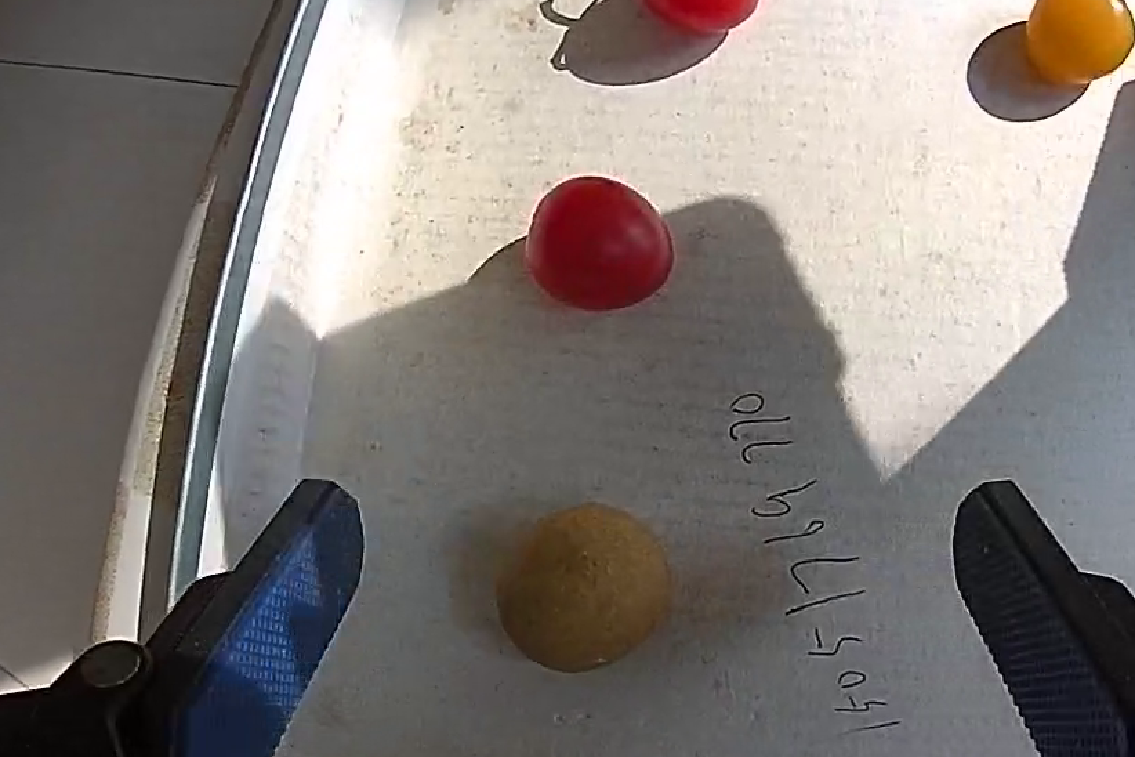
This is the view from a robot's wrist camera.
[request] Along the viewing direction, how far away is the red tomato at pixel (597, 245)?
[A] 2.9 in
[B] 1.6 in
[C] 9.5 in
[D] 5.2 in
[reply] [D] 5.2 in
[request] What's the 3D distance the brown fruit at pixel (581, 594) to the red tomato at pixel (597, 245)?
[A] 2.1 in
[B] 3.8 in
[reply] [A] 2.1 in
[request] Planning a pinch grasp on the red tomato at pixel (597, 245): how wide is it?
[A] 0.9 in
[B] 0.5 in
[reply] [A] 0.9 in
[request] How far is the glossy yellow tomato at pixel (1080, 33) from me, looking through this camera?
[A] 5.6 in
[B] 9.6 in
[C] 16.5 in
[reply] [A] 5.6 in
